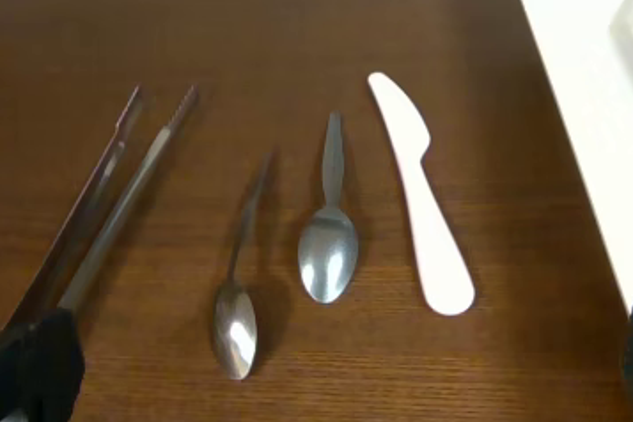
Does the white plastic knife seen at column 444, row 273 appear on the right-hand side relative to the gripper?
Yes.
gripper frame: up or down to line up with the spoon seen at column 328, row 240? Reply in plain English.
In the gripper frame, pointing straight at the spoon seen at column 328, row 240 requires the gripper to move down.
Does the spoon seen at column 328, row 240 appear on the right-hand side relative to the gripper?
No.
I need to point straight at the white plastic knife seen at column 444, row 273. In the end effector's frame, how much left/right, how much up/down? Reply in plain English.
To center the white plastic knife seen at column 444, row 273 on the tool axis, the gripper moves 4.1 cm to the right and 10.3 cm down.
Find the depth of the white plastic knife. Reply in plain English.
The white plastic knife lies at roughly 26.6 cm from the camera.
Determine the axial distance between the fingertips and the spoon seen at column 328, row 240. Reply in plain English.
Moving straight along its axis, the tool tip reaches the level of the spoon seen at column 328, row 240 after 15.2 cm.
